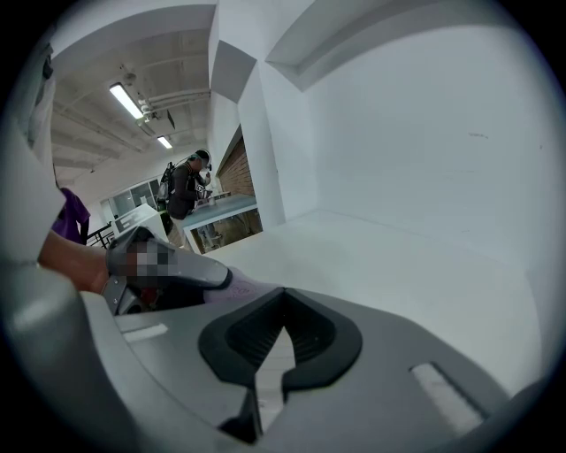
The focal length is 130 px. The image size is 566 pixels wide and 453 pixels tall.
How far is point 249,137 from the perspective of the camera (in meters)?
0.630

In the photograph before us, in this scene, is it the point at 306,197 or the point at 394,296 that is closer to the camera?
the point at 394,296

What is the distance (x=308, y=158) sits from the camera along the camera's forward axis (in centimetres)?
55.2

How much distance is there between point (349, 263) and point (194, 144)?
604.0 cm

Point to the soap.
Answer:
[245, 289]

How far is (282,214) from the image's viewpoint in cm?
58.3

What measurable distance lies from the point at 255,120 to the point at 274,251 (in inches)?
23.16

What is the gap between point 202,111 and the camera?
2.519m

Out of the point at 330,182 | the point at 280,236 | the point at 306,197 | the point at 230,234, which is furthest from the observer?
the point at 230,234

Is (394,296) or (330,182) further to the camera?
(330,182)

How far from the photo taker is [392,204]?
351 mm

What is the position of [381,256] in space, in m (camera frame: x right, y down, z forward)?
(0.223, 0.074, 0.275)

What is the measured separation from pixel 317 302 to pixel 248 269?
0.899 ft

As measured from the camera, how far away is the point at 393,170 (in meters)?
0.311

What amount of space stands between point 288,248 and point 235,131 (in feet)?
3.895

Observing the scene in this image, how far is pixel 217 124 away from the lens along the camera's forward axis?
1.587m

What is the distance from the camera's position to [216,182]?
13.930 ft

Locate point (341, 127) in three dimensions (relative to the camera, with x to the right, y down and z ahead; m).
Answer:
(0.192, -0.344, 0.393)
